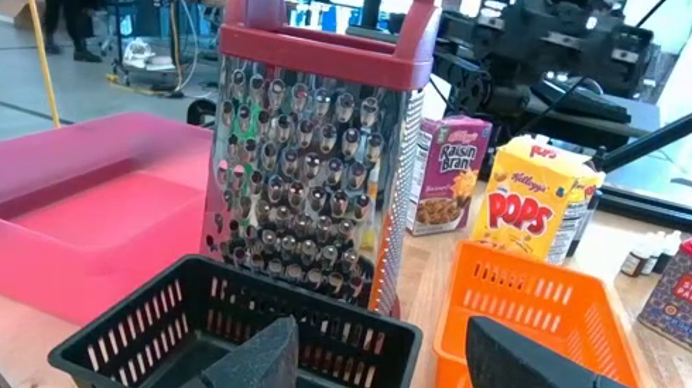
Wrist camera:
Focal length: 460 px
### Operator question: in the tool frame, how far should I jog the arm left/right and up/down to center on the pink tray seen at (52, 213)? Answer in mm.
271 millimeters left, 52 millimeters down

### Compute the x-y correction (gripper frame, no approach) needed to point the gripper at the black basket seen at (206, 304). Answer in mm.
95 millimeters left, 77 millimeters down

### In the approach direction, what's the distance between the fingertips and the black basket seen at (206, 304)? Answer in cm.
About 17.1 centimeters

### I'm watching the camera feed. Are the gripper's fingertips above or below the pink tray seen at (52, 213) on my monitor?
Below

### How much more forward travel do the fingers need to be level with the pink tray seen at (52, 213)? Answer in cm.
About 30.5 centimeters

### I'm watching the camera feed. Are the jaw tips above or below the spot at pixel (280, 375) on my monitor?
Above

